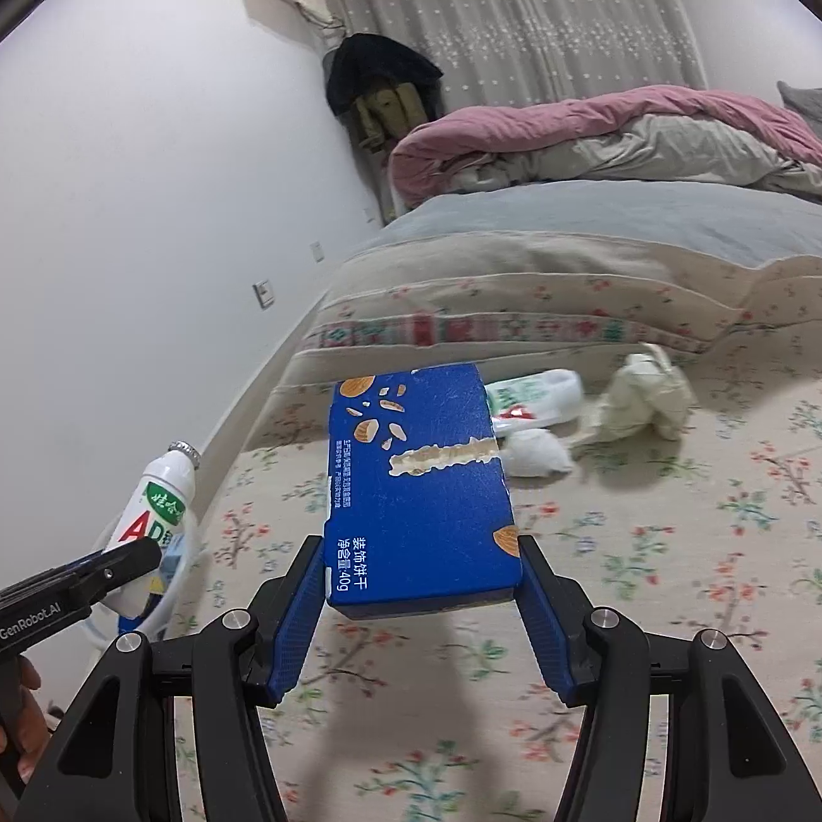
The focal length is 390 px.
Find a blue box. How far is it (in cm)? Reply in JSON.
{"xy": [420, 535], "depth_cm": 10.9}
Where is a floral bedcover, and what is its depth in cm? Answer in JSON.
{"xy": [441, 740], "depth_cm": 14.1}
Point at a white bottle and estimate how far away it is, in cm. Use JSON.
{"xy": [160, 501], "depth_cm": 18.7}
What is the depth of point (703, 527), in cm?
17.8
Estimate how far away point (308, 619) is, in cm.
8.8
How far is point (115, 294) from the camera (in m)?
0.595
